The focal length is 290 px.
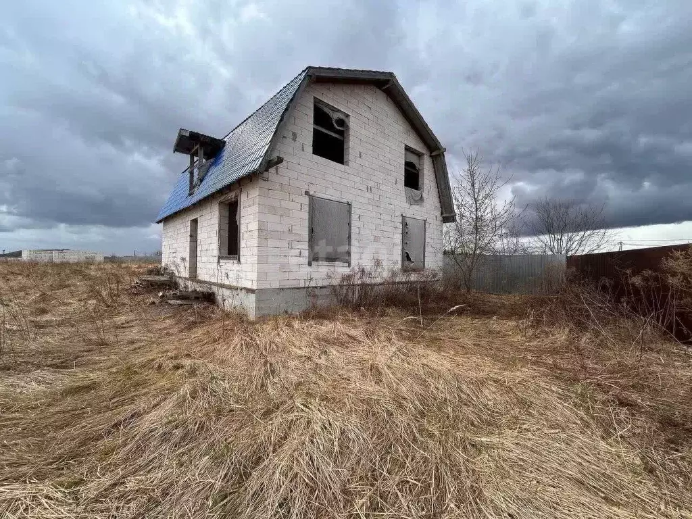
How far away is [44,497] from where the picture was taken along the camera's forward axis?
1.74 m

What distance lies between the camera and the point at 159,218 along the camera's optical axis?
1248cm

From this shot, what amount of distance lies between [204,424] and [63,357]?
10.9 feet

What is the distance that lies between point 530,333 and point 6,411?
23.6ft

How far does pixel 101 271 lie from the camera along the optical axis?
50.0 feet

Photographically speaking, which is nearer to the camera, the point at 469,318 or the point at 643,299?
the point at 643,299

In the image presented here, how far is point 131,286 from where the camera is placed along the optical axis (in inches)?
424

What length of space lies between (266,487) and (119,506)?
2.77 feet

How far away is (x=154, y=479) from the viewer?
188cm

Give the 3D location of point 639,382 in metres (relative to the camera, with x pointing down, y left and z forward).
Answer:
(1.34, -3.19, 3.13)

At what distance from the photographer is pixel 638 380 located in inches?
124

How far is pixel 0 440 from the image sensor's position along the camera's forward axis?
229 cm

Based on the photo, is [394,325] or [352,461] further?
[394,325]

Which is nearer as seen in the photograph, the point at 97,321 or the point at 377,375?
the point at 377,375

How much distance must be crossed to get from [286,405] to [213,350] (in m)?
2.25

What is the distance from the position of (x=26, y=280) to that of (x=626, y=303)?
796 inches

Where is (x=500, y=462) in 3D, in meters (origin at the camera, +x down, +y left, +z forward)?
(1.43, -1.09, 2.02)

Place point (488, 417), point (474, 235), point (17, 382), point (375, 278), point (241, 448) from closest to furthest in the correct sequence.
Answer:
point (241, 448), point (488, 417), point (17, 382), point (375, 278), point (474, 235)

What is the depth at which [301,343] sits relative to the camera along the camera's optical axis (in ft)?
14.6

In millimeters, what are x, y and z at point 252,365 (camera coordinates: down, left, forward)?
(1367, 1202, 3695)

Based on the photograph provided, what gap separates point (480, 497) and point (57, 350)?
588 cm

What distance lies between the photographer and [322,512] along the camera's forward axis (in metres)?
1.70

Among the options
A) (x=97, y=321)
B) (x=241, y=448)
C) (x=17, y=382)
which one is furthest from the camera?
(x=97, y=321)
